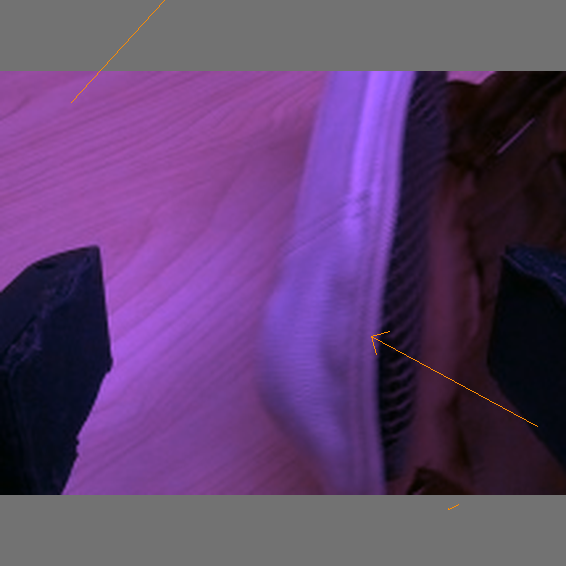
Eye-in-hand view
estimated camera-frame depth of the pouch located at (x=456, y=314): 0.248 metres
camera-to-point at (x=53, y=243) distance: 0.231 metres
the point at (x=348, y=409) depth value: 0.114 metres
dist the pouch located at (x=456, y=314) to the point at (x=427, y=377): 0.038 metres
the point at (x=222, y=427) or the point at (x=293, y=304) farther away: the point at (x=222, y=427)
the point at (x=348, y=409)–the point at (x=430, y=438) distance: 0.105 metres
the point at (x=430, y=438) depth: 0.206 metres
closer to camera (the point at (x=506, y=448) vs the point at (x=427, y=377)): the point at (x=506, y=448)
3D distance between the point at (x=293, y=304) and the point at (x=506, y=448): 0.106 metres
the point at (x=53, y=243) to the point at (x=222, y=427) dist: 0.104 metres
